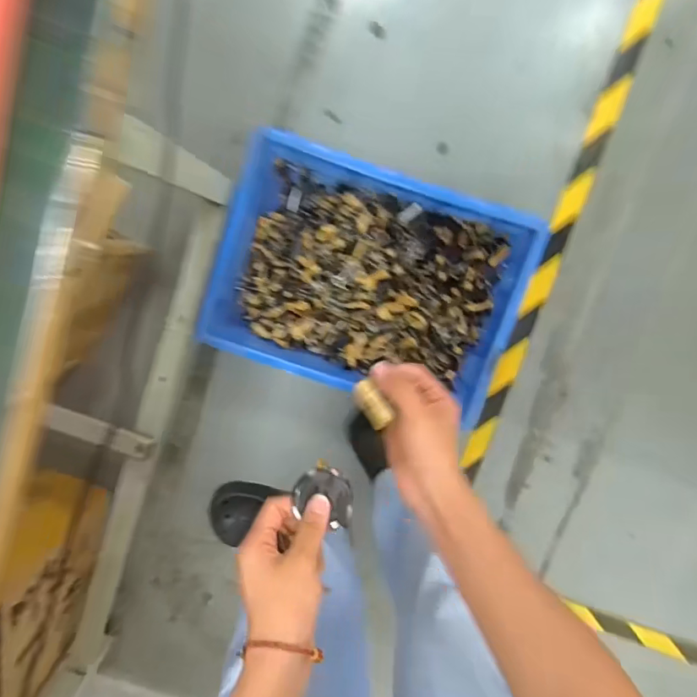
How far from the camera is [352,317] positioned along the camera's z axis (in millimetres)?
874

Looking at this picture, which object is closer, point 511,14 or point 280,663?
point 280,663

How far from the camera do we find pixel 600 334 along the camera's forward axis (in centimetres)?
100.0

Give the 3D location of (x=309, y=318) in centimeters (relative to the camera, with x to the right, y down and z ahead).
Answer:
(-6.9, -5.2, 89.9)

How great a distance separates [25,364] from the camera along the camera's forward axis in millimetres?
235

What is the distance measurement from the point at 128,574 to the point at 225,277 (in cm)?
69.0

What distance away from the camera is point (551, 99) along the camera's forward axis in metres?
0.913

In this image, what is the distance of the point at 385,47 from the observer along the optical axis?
3.038ft

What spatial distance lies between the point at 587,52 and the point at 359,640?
1.013m

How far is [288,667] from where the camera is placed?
324mm

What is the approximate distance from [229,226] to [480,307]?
0.435 meters

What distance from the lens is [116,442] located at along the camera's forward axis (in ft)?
2.728

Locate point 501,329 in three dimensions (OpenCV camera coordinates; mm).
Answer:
(241, -30, 836)

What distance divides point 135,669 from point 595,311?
3.871 ft

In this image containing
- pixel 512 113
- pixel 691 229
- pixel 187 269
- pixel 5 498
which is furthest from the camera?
pixel 691 229

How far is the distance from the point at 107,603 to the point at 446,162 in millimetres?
1035

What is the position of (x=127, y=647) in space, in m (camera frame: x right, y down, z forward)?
(-0.472, 0.636, 1.096)

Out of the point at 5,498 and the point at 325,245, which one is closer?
the point at 5,498

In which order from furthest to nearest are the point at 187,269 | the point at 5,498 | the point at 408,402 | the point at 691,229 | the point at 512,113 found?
the point at 691,229, the point at 512,113, the point at 187,269, the point at 408,402, the point at 5,498

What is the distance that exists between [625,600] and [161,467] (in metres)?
1.099

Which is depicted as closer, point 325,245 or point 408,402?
point 408,402

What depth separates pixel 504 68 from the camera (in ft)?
3.008

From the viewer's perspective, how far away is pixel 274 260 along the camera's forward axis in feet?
3.023
